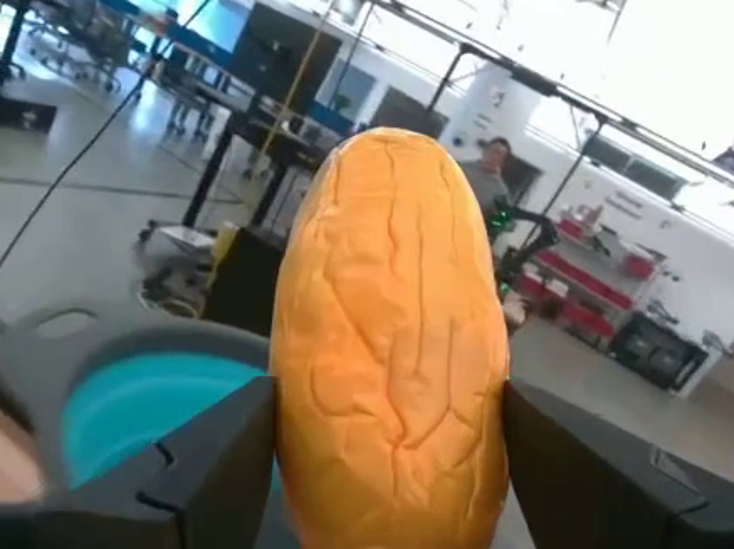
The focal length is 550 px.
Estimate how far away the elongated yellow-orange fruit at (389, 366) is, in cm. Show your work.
Physical span ≈ 4.4 cm
Endpoints: (272, 366), (506, 366)
Span in the image = 506 − 272 = 234 px
Distance from the camera = focal length × physical span ÷ span in the image = 550 × 4.4 ÷ 234 = 10.3 cm
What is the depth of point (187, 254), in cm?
315.6
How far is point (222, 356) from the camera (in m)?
0.298
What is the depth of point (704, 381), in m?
4.750
